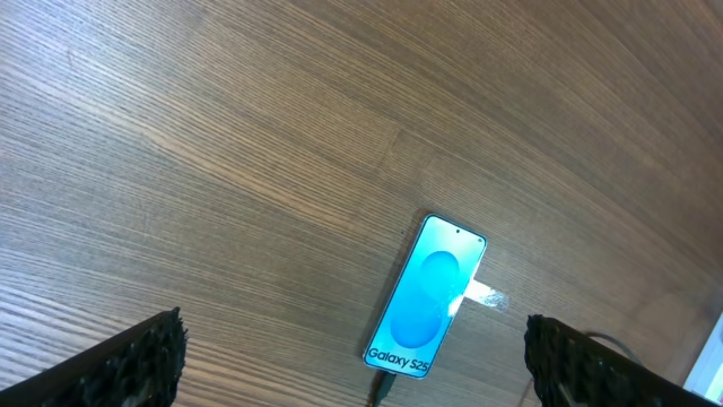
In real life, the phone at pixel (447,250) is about 6 in long.
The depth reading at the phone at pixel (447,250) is 13 in.
